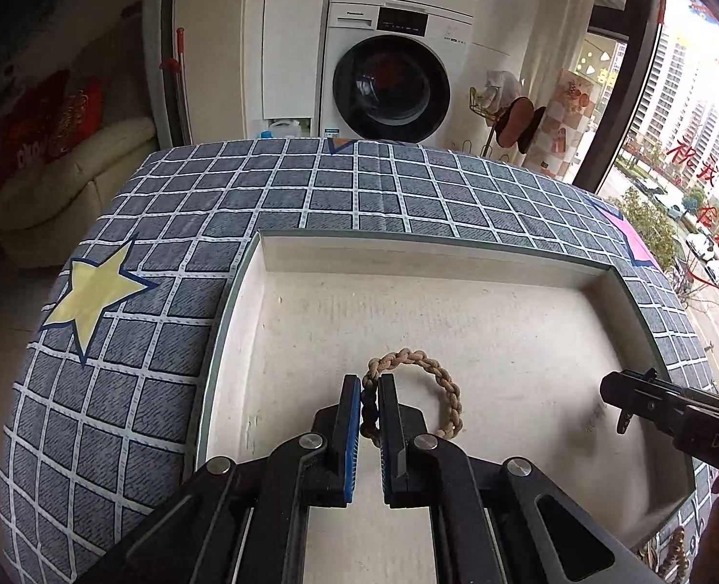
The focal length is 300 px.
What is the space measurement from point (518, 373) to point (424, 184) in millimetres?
216

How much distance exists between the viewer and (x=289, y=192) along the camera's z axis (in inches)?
10.44

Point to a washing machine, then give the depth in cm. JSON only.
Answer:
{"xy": [391, 82], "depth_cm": 96.3}

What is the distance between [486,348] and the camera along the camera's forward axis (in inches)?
6.59

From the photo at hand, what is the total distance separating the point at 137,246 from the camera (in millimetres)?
207

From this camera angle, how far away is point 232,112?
833 millimetres

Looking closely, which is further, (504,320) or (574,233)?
(574,233)

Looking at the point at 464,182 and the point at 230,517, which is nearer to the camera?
the point at 230,517

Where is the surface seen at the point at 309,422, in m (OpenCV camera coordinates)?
(-0.025, 0.063, 0.134)

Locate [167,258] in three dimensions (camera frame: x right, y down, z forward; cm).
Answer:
(-15.1, -2.8, 20.0)

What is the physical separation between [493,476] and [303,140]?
389mm

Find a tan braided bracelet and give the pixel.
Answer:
(441, 377)

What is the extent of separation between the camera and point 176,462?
0.112 metres

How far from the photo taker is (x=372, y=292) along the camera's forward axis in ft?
0.617

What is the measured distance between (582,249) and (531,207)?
0.258 feet

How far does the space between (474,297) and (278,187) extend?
20.4 cm

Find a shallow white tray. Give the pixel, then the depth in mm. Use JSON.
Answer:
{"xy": [415, 256], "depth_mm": 188}

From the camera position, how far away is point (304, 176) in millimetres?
288

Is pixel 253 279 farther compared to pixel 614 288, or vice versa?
pixel 614 288

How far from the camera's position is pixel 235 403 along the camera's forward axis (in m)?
0.123

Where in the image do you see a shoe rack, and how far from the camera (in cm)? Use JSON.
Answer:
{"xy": [512, 116], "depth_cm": 89.8}
